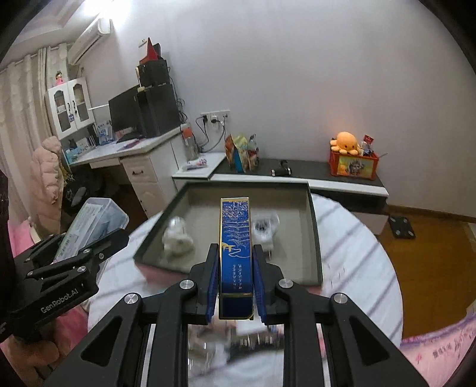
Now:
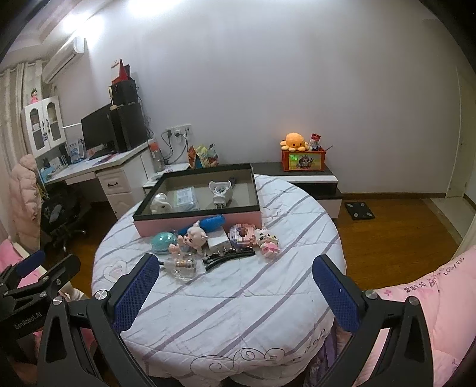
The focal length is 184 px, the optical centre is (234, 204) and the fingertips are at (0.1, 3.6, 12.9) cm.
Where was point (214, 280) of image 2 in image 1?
[236, 378]
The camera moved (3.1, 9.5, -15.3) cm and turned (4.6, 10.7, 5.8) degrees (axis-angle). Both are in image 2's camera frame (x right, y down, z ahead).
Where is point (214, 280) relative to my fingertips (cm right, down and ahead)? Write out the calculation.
In image 1: (236, 378)
Lens distortion: too large to triangulate
Estimated depth: about 27.9 cm
Right of the camera: about -3.3 cm
Down from the camera: about 12.3 cm
From the fingertips = (right, down, depth) - fingertips = (-3.3, 12.3, 27.9) - (0.1, 3.6, 12.9) = (-3.4, 8.7, 15.0) cm
Between the fingers? no
